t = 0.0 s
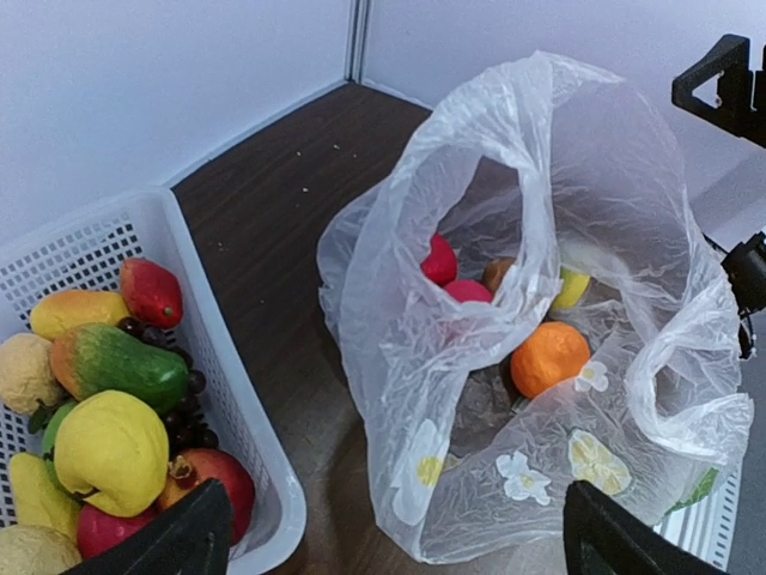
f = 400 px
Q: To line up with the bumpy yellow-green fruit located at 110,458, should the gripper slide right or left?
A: Left
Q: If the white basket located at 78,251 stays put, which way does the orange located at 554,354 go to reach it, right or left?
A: Left
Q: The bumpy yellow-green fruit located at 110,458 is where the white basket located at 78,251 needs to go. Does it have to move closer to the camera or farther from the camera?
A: Closer
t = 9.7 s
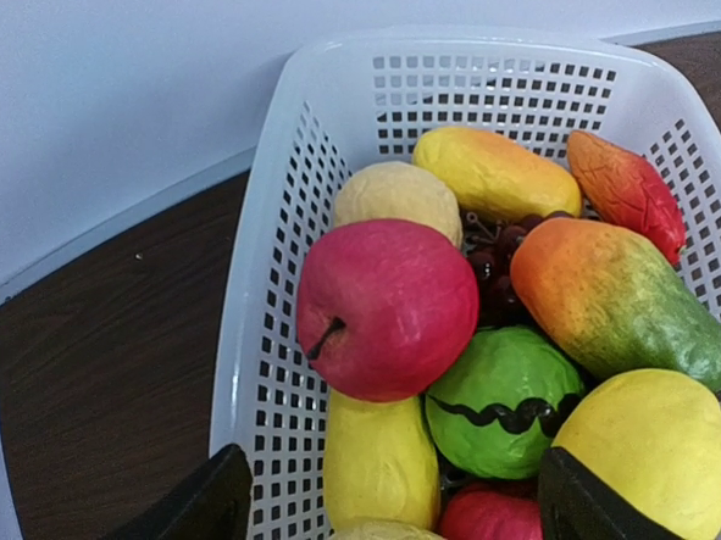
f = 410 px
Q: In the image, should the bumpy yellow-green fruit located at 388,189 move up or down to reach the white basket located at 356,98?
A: Up
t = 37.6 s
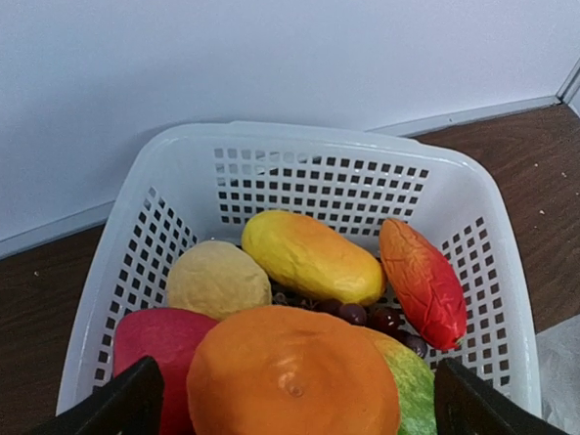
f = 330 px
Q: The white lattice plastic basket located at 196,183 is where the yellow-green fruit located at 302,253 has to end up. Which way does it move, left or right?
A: Left
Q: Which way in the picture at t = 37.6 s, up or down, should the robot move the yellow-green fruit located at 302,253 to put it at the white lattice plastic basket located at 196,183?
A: Up
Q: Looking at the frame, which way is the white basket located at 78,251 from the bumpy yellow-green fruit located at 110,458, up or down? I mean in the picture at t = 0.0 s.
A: Up
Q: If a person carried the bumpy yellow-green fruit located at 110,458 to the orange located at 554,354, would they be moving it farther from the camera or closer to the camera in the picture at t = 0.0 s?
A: Farther
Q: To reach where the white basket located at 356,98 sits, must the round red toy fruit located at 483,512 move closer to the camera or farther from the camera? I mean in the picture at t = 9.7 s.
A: Farther
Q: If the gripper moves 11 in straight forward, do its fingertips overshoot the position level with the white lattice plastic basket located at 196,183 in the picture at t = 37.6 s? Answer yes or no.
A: Yes
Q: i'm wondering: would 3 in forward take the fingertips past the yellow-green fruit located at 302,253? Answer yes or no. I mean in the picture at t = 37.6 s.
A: No
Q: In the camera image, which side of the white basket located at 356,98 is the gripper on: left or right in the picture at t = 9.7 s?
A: Right
